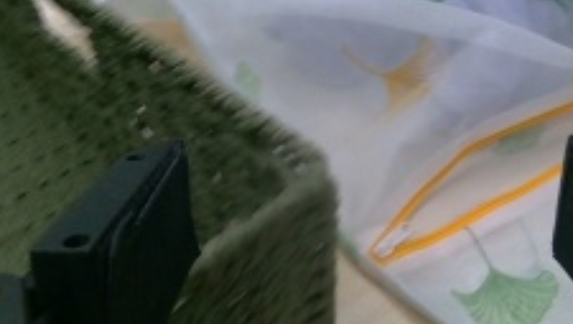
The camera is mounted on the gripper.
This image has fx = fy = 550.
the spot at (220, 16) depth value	36cm
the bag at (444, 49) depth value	31cm
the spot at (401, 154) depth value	31cm
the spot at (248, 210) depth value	20cm
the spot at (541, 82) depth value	31cm
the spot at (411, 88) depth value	31cm
